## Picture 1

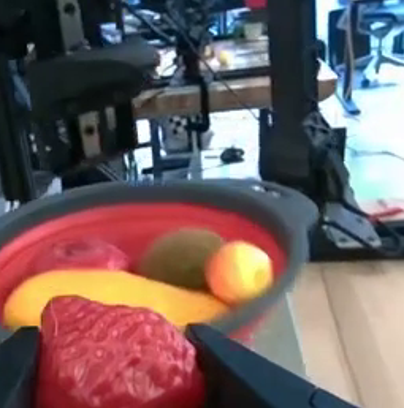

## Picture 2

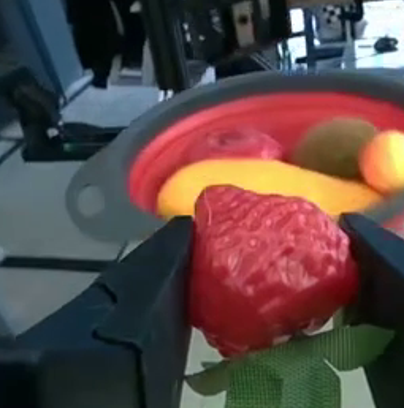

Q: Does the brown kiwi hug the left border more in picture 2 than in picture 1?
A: no
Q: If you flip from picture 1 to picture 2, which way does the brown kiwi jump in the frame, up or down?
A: up
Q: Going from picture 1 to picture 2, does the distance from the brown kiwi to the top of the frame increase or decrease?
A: decrease
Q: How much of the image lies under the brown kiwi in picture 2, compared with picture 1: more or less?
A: more
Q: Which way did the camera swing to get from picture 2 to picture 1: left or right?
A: right
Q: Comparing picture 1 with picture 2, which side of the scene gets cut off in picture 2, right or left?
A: right
